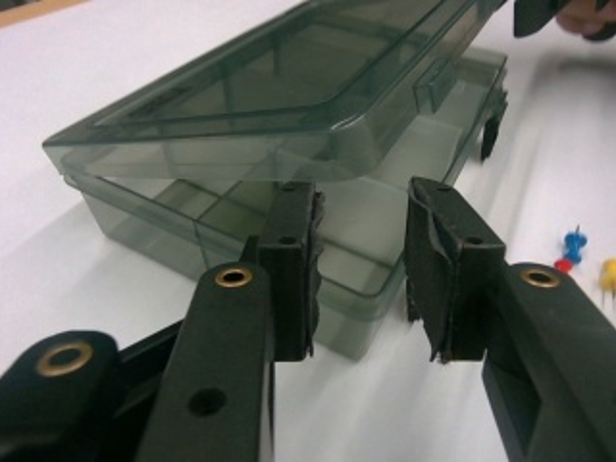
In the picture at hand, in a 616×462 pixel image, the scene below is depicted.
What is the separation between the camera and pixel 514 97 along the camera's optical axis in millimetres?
284

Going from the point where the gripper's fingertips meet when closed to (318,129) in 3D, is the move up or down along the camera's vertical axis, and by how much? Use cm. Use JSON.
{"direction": "up", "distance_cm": 2.8}

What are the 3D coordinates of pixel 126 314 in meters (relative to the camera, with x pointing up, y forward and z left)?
(-0.031, 0.160, 0.068)

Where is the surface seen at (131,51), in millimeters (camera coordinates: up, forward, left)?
(140, 329, 136)

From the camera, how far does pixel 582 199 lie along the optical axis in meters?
0.207

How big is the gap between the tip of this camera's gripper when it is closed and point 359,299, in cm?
1.4

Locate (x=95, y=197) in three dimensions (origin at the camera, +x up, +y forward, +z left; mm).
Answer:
(13, 158, 78)

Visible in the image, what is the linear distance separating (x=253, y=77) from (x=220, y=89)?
20 mm

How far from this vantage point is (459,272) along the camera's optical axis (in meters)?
0.074

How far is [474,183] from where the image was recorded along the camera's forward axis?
0.215 m

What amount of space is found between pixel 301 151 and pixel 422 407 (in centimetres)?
9.4

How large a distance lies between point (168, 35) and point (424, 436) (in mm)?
356

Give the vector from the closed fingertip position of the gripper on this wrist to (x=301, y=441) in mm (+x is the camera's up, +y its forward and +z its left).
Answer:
(-58, 16, 19)

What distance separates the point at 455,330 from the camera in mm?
78

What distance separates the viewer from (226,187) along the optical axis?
0.687 ft

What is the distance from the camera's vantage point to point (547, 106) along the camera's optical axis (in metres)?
0.275

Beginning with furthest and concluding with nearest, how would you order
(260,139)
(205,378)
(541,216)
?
(541,216) → (260,139) → (205,378)

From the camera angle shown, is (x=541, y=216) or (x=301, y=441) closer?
(x=301, y=441)

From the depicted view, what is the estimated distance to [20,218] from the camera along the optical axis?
0.643 ft

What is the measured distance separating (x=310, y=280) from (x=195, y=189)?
14.6cm

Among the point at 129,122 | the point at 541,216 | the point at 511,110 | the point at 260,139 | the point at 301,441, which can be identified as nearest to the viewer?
the point at 260,139

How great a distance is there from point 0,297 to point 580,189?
270 millimetres

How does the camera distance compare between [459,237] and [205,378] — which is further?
[459,237]

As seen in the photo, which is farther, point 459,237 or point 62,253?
point 62,253

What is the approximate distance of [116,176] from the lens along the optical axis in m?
0.154

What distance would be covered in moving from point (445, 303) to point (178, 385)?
0.051m

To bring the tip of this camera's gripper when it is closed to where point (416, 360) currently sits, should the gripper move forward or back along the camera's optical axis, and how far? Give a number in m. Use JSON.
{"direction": "forward", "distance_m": 0.034}
